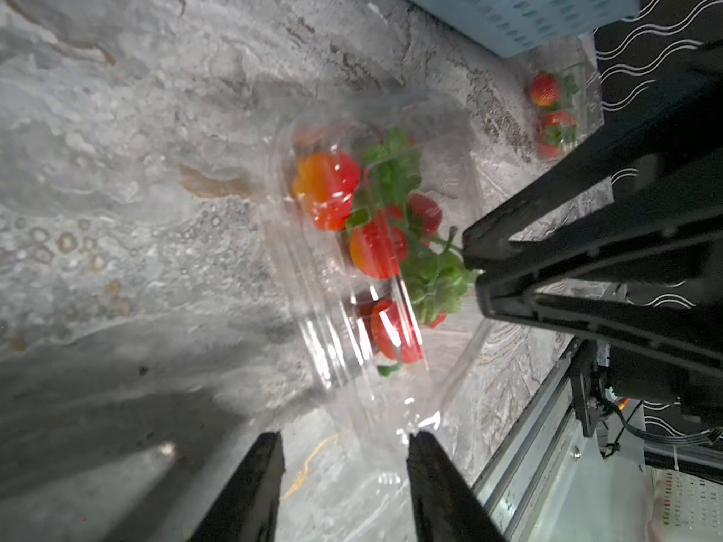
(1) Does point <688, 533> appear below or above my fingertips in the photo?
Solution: below
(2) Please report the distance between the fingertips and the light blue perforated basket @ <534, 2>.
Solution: 23.5 cm
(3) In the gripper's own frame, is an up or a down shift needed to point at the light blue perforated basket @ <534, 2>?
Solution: up
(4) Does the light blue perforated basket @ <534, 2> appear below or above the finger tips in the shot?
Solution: above
